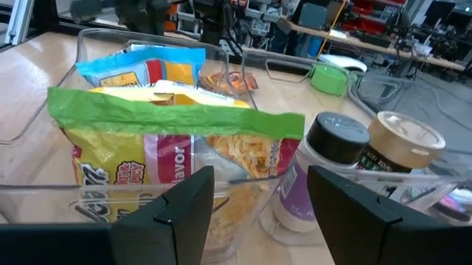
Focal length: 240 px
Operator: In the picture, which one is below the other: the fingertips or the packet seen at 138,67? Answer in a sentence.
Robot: The fingertips appear below the packet seen at 138,67 in the picture.
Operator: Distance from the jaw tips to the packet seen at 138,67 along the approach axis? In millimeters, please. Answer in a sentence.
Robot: Looking down the gripper's axis, the fingertips are behind the packet seen at 138,67 by 152mm.
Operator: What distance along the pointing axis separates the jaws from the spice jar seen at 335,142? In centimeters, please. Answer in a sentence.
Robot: The forward distance from the fingertips along the gripper's pointing direction to the spice jar seen at 335,142 is 6.7cm.
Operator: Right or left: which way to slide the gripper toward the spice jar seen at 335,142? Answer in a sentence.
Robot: Relative to my fingers, the spice jar seen at 335,142 is on my right.
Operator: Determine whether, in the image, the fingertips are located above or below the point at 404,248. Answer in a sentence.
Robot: The fingertips appear above the point at 404,248 in the image.
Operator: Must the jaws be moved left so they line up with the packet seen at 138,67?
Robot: Yes.
